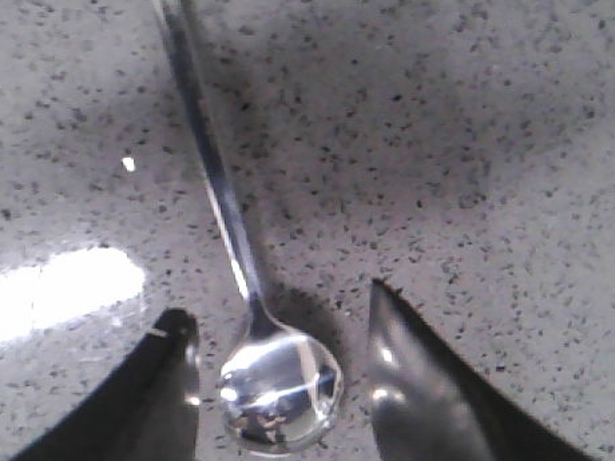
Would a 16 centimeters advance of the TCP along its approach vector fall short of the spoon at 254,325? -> no
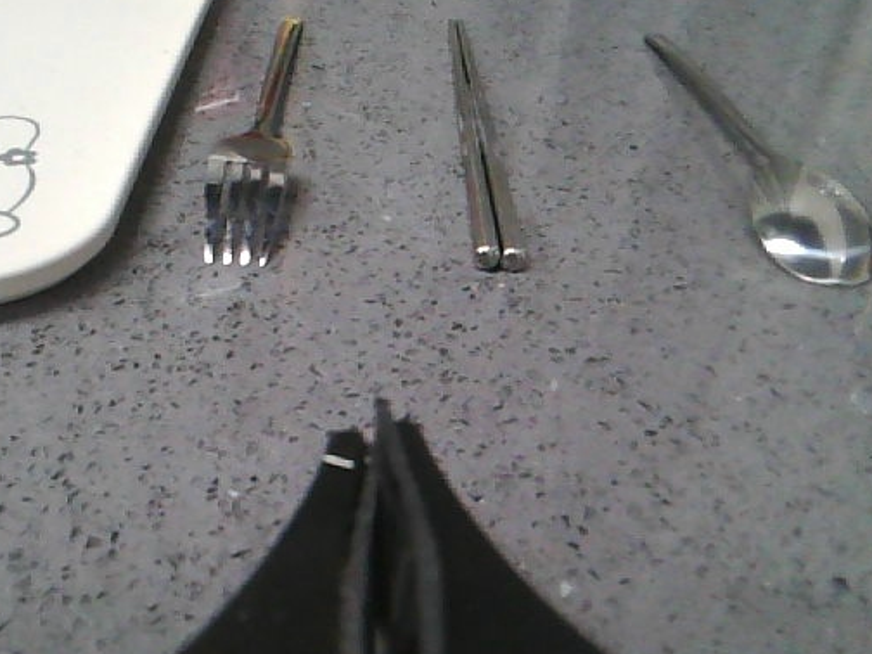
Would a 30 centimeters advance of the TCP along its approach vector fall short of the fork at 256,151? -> no
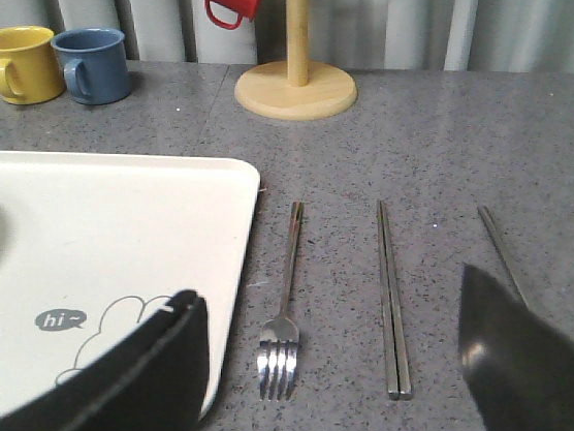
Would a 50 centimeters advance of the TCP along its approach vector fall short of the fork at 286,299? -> no
